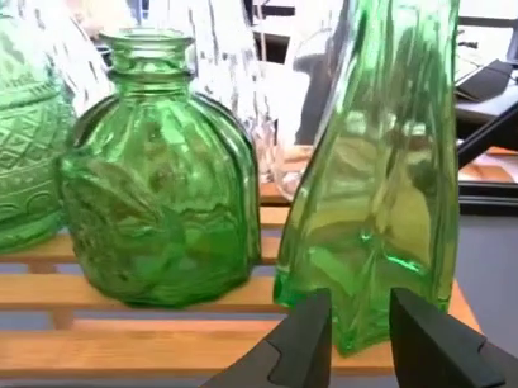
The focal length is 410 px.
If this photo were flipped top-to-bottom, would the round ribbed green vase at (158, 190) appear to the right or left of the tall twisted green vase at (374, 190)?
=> left
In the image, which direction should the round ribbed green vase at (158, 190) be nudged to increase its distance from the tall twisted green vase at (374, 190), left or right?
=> left
